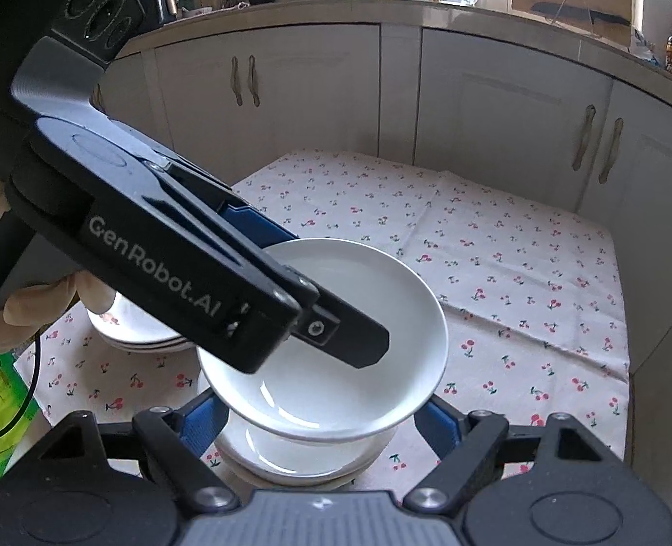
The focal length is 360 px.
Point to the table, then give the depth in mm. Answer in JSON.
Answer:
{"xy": [506, 275], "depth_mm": 371}

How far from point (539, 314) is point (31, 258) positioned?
0.39 m

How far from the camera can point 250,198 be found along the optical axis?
514 millimetres

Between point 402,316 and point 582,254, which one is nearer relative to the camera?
point 402,316

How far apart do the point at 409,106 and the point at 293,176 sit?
13.41 inches

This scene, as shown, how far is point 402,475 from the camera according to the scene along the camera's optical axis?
8.42 inches

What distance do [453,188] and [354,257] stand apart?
0.40m

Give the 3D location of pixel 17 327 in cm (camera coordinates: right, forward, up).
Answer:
(-12.5, 10.2, -1.8)

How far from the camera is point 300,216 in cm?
46.8

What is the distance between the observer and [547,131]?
1.947ft

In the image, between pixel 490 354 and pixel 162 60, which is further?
pixel 162 60

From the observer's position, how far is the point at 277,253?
0.18 metres

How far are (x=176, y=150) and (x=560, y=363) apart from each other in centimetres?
125.6

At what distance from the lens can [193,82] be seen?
3.040 ft

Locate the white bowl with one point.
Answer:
(334, 400)

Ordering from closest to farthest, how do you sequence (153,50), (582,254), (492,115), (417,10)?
(582,254), (417,10), (492,115), (153,50)

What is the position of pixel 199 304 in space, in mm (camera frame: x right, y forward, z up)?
(-26, 66, -6)

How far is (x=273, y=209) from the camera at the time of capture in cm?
48.4

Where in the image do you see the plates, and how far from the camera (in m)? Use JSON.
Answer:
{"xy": [134, 324], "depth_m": 0.315}

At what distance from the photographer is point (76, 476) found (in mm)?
49
